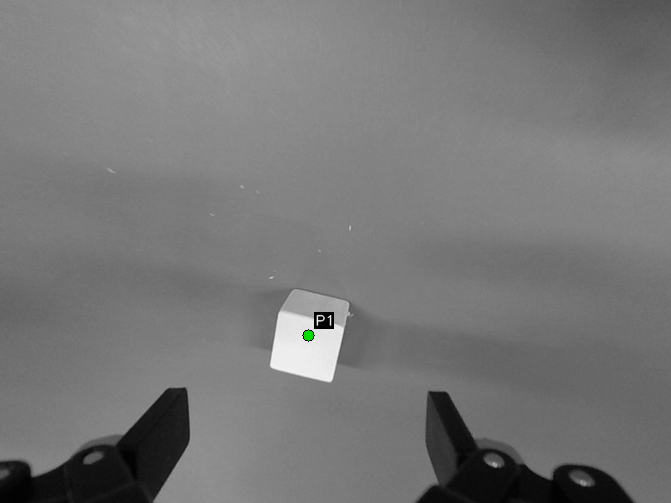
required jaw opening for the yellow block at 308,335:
2 inches
